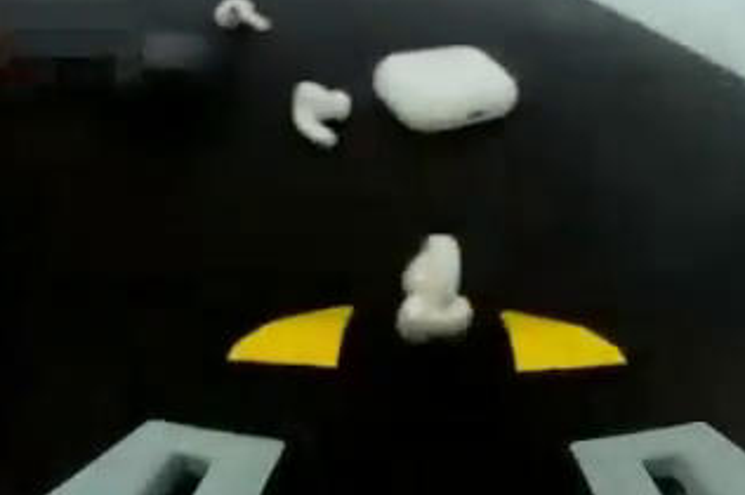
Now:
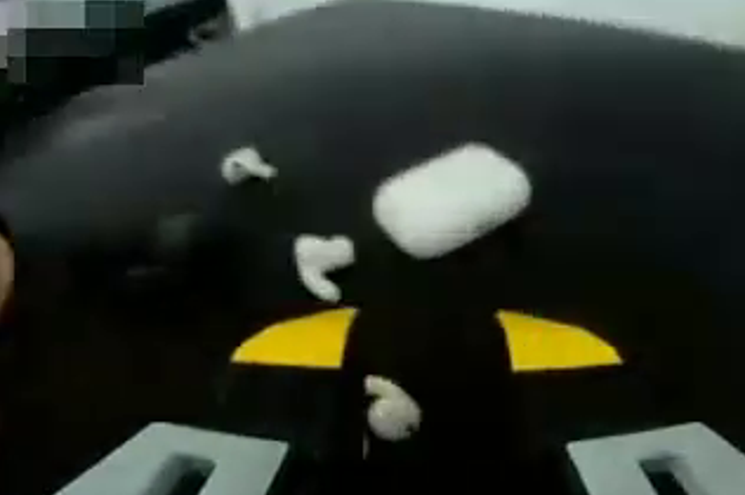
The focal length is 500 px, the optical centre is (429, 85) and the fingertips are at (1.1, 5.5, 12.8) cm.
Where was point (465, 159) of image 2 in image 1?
[460, 56]
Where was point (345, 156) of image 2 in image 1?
[340, 31]
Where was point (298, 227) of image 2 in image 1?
[295, 78]
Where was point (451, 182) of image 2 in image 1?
[446, 72]
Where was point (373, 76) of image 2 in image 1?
out of view
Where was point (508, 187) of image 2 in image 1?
[498, 88]
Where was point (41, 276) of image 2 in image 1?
[19, 74]
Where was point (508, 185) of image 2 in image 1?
[498, 86]
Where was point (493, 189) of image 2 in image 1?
[485, 87]
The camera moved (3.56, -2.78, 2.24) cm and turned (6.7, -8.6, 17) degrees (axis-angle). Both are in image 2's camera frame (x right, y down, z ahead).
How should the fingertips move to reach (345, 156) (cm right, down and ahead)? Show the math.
Match in image 1: (340, 31)
Lens distortion: small
Without the rotation = (340, 31) rotated by (-6.7, 8.6, -17) degrees = (412, 106)
Parallax in x = 412 - 345 = 67 px
Pixels from centre = 412 - 429 = -17 px
Depth = (focal length · move right - pixels from centre · move ahead) / parallax = (500 · 3.56 - (-17) · 2.24) / 67 = (1780 - (-38.08)) / 67 = 1818.08 / 67 = 27.1 cm
Right of the camera = (x - centre x) · depth / focal length = (345 - 429) · 27.1 / 500 = -4.6 cm
Down from the camera = (y - centre y) · depth / focal length = (156 - 85) · 27.1 / 500 = 3.8 cm
From the fingertips = (right, down, depth) - fingertips = (-4.6, 3.8, 27.1) - (1.1, 5.5, 12.8) = (-5.7, -1.7, 14.3) cm
Between the fingers? no
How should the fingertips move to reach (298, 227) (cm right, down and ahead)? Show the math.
Match in image 1: (295, 78)
Lens distortion: small
Without the rotation = (295, 78) rotated by (-6.7, 8.6, -17) degrees = (383, 163)
Parallax in x = 383 - 298 = 85 px
Pixels from centre = 383 - 429 = -46 px
Depth = (focal length · move right - pixels from centre · move ahead) / parallax = (500 · 3.56 - (-46) · 2.24) / 85 = (1780 - (-103.04)) / 85 = 1883.04 / 85 = 22.2 cm
Right of the camera ≈ -6.1 cm
Down from the camera ≈ 6.6 cm
From the fingertips = (right, down, depth) - fingertips = (-6.1, 6.6, 22.2) - (1.1, 5.5, 12.8) = (-7.2, 1.1, 9.4) cm
Between the fingers? no
